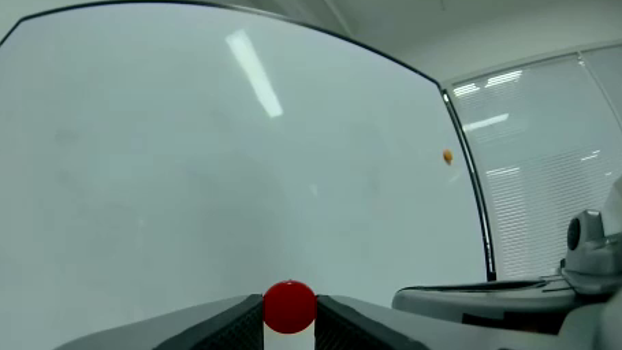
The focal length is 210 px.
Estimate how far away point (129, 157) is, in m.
0.206
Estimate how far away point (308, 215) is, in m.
0.256
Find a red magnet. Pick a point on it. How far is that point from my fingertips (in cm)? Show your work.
Where the fingertips would meet: at (300, 291), depth ≈ 11.0 cm
Red magnet: at (290, 308), depth ≈ 9.3 cm
Forward = object depth - fingertip depth = 9.3 - 11.0 = -1.7 cm
Right of the fingertips ≈ -0.6 cm
Down from the fingertips ≈ 0.1 cm
Straight-line distance = √(forward² + right² + down²) = √((-1.7)² + (-0.6)² + 0.1²) = 1.8 cm
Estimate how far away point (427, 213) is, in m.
0.325
